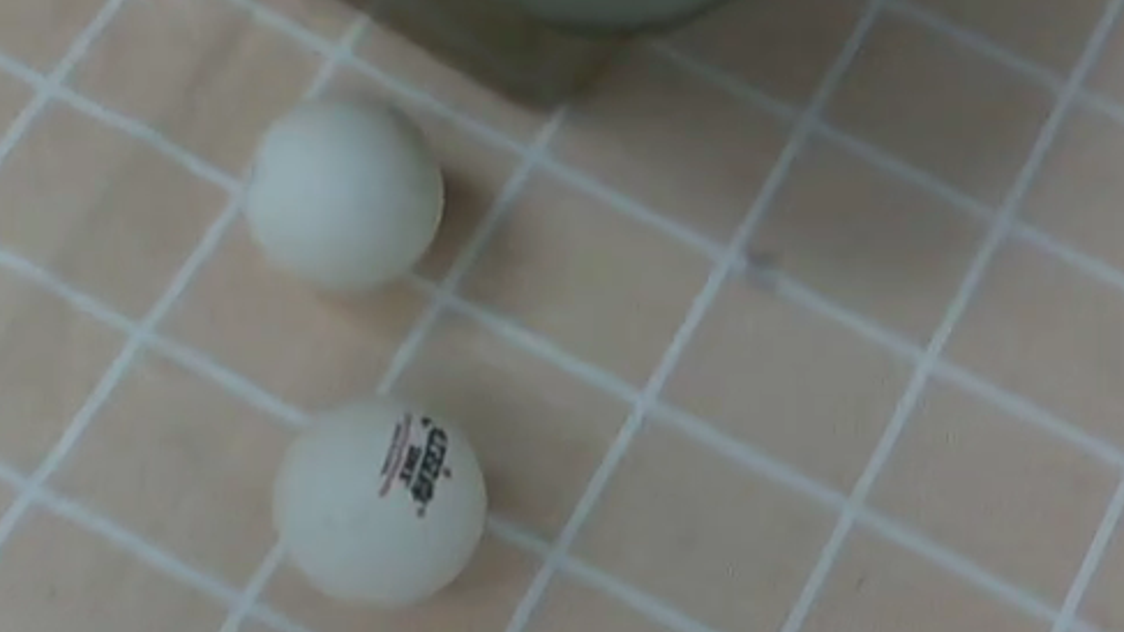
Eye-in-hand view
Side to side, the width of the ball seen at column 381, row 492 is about 4.0 cm.
